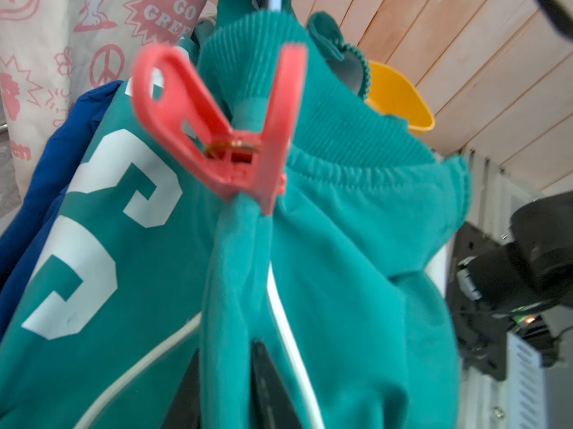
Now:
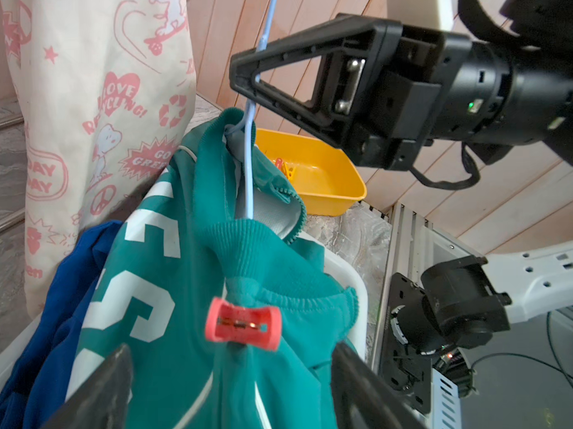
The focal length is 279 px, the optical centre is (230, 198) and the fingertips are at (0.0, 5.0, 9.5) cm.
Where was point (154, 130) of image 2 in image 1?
out of view
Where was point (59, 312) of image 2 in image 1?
[46, 196]
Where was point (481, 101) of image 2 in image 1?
out of view
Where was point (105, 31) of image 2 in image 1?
out of view
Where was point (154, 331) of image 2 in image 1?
[154, 216]
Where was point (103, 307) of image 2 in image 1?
[92, 168]
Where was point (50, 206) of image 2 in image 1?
[22, 33]
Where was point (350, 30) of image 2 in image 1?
out of view
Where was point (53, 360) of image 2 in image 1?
[34, 245]
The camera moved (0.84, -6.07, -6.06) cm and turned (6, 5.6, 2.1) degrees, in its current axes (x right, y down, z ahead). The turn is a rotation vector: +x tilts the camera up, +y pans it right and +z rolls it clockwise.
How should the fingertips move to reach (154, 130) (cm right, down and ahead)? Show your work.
Same point in image 1: out of view, so can't triangulate
Depth by eye ≈ 22.2 cm
Right of the camera ≈ -6.1 cm
Down from the camera ≈ -5.1 cm
From the fingertips = (right, down, depth) − fingertips = (-6.1, -5.1, 22.2) − (0.0, 5.0, 9.5) = (-6.1, -10.1, 12.7) cm
Between the fingers? no
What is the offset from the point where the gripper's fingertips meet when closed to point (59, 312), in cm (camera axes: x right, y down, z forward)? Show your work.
Same point in image 1: (46, 196)
Lens distortion: small, but non-square pixels can throw off triangulation
Depth by eye ≈ 20.6 cm
Right of the camera ≈ -12.6 cm
Down from the camera ≈ 7.9 cm
From the fingertips = (right, down, depth) − fingertips = (-12.6, 7.9, 20.6) − (0.0, 5.0, 9.5) = (-12.6, 2.9, 11.1) cm
Between the fingers? no
